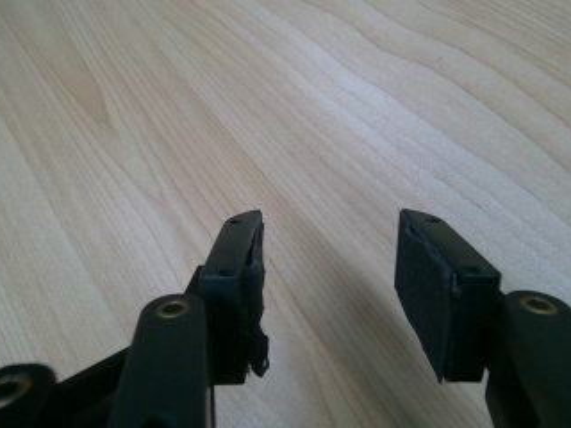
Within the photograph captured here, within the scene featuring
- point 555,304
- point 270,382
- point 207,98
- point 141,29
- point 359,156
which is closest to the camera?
point 555,304

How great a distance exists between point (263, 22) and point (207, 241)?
0.340 feet

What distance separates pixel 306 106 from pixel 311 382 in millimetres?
102

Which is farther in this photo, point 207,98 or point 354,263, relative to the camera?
point 207,98

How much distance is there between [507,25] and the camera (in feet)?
0.489

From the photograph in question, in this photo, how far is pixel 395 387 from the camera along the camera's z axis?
0.116 meters

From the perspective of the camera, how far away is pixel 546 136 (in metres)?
0.132

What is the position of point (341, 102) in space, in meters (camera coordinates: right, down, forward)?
(0.022, -0.044, 0.153)

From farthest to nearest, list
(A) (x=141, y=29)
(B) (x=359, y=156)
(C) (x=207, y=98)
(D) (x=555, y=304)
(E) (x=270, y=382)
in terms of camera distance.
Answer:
(A) (x=141, y=29), (C) (x=207, y=98), (B) (x=359, y=156), (E) (x=270, y=382), (D) (x=555, y=304)

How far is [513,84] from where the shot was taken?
141 mm

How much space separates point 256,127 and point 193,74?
1.69 inches

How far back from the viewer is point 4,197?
0.562ft

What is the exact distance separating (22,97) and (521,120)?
220 millimetres

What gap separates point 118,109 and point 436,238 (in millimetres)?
152

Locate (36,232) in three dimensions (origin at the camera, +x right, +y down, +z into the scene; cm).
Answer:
(-10.2, 0.8, 16.1)

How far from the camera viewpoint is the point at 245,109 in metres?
0.161

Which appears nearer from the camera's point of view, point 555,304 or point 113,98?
point 555,304

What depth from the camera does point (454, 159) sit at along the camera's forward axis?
13.6 centimetres

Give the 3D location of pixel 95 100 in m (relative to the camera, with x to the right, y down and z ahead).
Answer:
(-0.087, -0.052, 0.179)

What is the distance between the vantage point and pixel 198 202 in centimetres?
15.0

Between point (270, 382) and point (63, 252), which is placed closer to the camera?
point (270, 382)

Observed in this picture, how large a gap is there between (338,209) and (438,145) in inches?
1.70

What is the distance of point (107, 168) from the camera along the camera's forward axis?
16.5 centimetres
